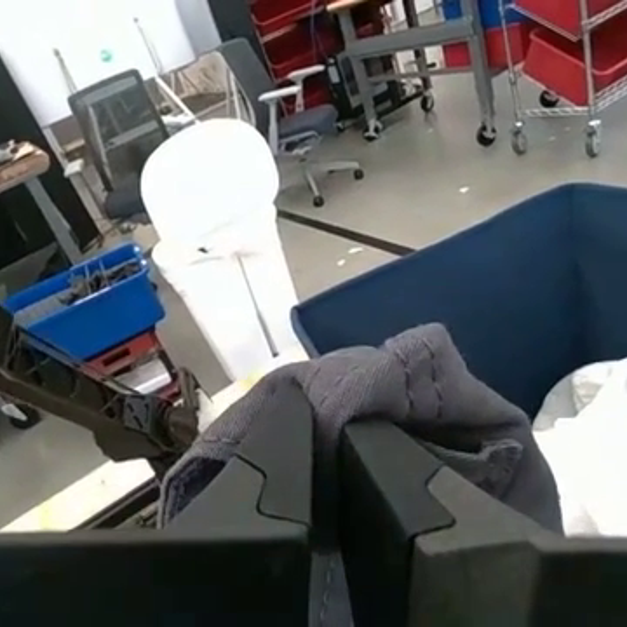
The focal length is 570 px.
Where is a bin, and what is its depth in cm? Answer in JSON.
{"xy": [610, 272], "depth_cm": 43.4}
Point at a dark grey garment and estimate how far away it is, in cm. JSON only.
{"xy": [406, 382], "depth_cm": 9.9}
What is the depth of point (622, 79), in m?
2.585
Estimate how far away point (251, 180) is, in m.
1.720
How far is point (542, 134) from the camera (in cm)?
308.9
